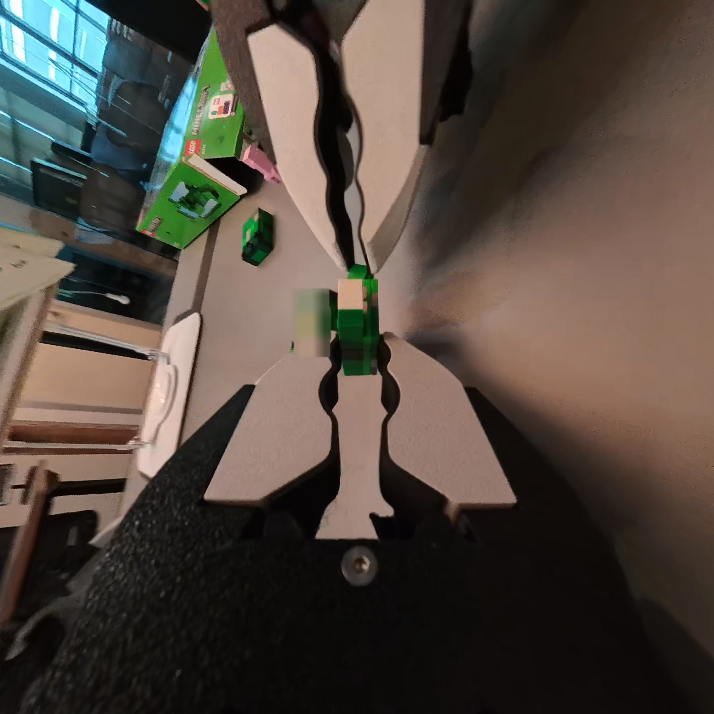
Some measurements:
Operator: Which is at less depth: point (x=593, y=331) or point (x=435, y=421)?
Robot: Point (x=435, y=421)
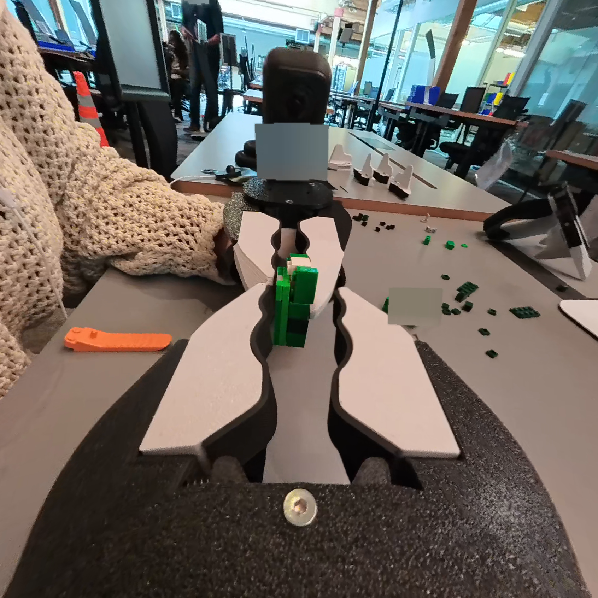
Operator: Which is at less depth: point (x=315, y=77) or point (x=517, y=284)?
Robot: Point (x=315, y=77)
